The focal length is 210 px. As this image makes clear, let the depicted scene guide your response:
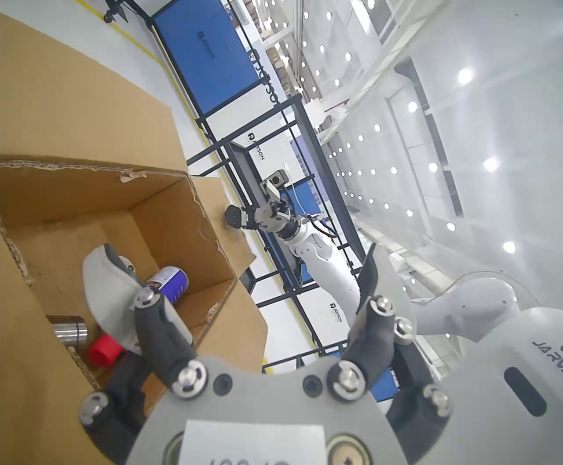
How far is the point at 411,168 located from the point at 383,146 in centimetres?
88.8

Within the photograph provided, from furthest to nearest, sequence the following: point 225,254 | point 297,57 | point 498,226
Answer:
point 297,57 > point 498,226 > point 225,254

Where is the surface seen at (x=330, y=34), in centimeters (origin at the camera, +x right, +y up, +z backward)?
(128.1, 425.0, -418.1)

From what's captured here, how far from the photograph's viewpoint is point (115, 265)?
78mm

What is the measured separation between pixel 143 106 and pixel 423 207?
6185 millimetres

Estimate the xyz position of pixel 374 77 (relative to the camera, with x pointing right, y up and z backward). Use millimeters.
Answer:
(2145, 3212, -4091)

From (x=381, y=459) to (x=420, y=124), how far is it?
555.7 centimetres

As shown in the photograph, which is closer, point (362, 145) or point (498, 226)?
point (498, 226)

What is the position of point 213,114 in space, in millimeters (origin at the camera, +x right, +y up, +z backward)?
(-787, 1701, -2903)

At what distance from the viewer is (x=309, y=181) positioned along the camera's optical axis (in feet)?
9.65

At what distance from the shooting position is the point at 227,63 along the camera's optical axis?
2.66 metres

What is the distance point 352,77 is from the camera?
4503mm

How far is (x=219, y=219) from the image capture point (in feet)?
1.49

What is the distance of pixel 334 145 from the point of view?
5.52 metres

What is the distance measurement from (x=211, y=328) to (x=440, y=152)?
17.884 ft

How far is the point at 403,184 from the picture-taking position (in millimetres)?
5169

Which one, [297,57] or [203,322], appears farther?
[297,57]

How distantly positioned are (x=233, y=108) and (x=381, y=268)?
3.31 m

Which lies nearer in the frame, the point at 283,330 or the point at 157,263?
the point at 157,263

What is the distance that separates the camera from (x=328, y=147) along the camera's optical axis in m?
5.59

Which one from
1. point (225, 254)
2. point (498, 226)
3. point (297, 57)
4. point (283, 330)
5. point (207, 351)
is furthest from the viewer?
point (297, 57)

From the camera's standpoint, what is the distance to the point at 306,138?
88.9 centimetres

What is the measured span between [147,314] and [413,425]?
8.8cm
